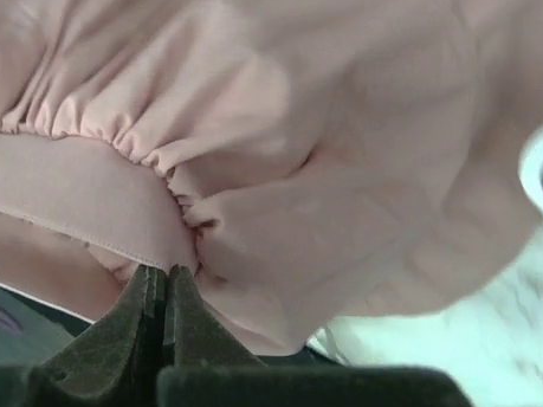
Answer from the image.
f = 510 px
Input: What is the range offset of the spot at pixel [530, 154] behind the spot at pixel [111, 344]?
Output: approx. 148mm
Input: What is the range offset of the spot at pixel [504, 368] behind the spot at pixel [193, 355]?
Output: approx. 262mm
Input: Based on this photo, what's the distance between the spot at pixel [504, 368] and the spot at pixel [504, 396]?
Output: approx. 20mm
Input: Range to the spot at pixel [528, 254]?
Output: approx. 320mm
Input: Does the spot at pixel [504, 396] sit beyond the 200mm mark from the camera?
Output: yes
Input: Give the depth of the spot at pixel [525, 289] relative to the camera.
Output: approx. 325mm
